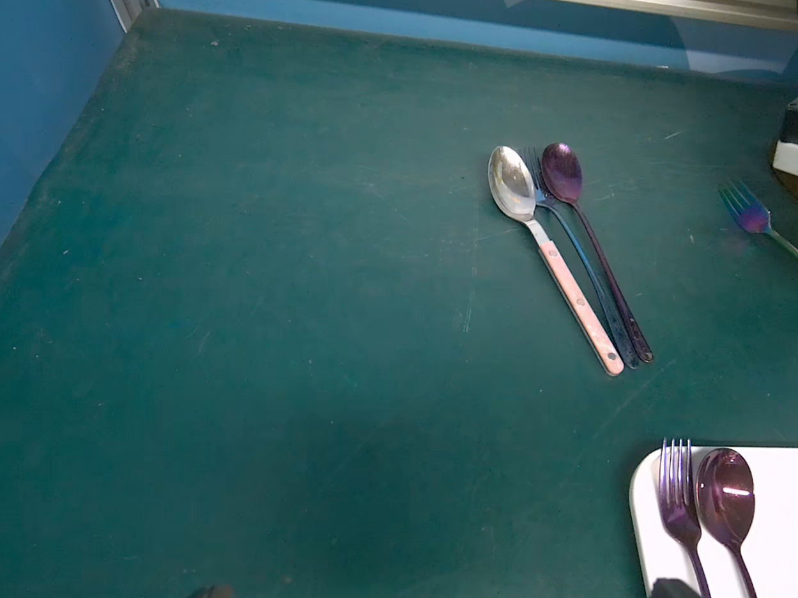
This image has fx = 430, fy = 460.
- From the wrist camera view, is the purple spoon near (559, 162) on the gripper's left side?
- no
- Going 20 centimeters along the direction the fingers point: short of the purple spoon near (559, 162) still?
- yes
- gap between jaw tips and the fork near (751, 213)? A rough figure will do.
- roughly 44 centimeters
- Would the gripper still be short of the silver spoon near (512, 186) after advancing 70 centimeters in the direction it points?
- no
- For this frame, decide whether the end effector is aligned with the silver spoon near (512, 186) to within 4 centimeters.
- no
